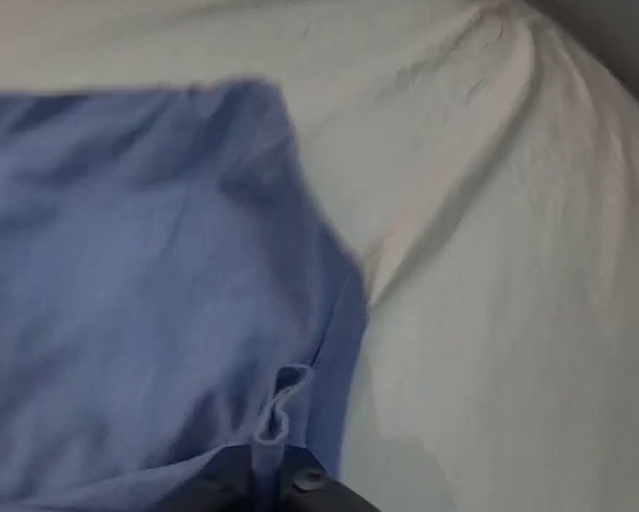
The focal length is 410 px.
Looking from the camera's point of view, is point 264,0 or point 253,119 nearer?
point 253,119

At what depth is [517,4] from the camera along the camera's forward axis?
576 millimetres

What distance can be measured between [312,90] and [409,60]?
0.110 metres

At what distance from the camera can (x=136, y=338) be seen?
134 millimetres

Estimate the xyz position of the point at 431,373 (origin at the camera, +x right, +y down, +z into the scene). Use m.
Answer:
(0.046, 0.047, 0.161)

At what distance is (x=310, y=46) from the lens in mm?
293

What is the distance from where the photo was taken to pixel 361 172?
0.218 metres

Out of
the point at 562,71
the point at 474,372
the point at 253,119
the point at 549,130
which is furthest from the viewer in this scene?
the point at 562,71

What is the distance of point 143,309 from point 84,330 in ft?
0.077

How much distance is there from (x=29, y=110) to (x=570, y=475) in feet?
1.045

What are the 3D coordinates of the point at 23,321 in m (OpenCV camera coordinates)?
(-0.110, 0.024, 0.126)

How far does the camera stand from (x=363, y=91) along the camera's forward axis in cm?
26.7

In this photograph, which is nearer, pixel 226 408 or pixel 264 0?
pixel 226 408

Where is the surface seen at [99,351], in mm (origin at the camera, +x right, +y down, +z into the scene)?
(-77, 33, 129)

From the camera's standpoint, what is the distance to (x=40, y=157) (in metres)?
0.163

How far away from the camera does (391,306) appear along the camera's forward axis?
17.4 cm

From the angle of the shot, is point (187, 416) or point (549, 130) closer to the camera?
point (187, 416)

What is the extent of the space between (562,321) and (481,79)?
9.00 inches

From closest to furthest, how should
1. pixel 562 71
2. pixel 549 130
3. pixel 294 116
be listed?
pixel 294 116
pixel 549 130
pixel 562 71

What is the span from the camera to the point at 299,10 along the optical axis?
333 mm

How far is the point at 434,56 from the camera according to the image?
1.076ft

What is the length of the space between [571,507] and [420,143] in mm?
211

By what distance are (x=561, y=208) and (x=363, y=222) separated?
0.147 metres
